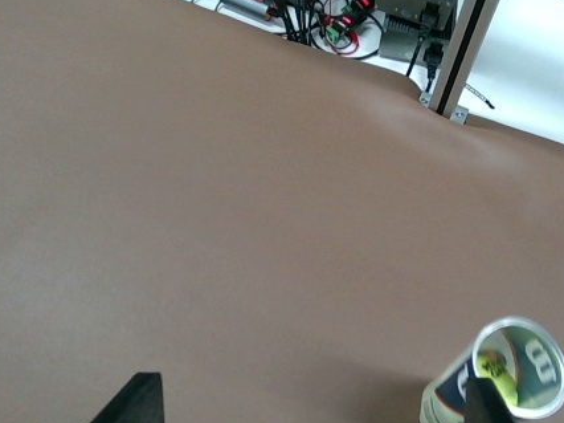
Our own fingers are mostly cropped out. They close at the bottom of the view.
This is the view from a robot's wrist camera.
The separation between the fingertips and the can seen at [449, 397] measures 329 mm.
